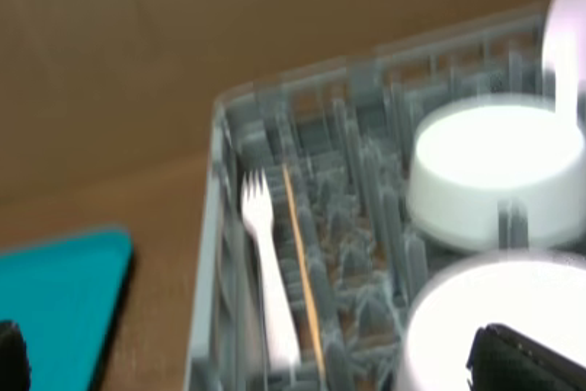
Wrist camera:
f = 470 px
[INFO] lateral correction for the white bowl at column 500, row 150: right
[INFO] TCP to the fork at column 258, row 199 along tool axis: 0.257 m
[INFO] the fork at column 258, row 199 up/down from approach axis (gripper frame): 0.100 m down
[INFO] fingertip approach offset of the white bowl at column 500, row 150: 0.197 m
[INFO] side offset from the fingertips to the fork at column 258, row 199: 0.006 m to the right
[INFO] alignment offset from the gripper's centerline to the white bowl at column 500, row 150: 0.153 m to the right, 0.034 m down
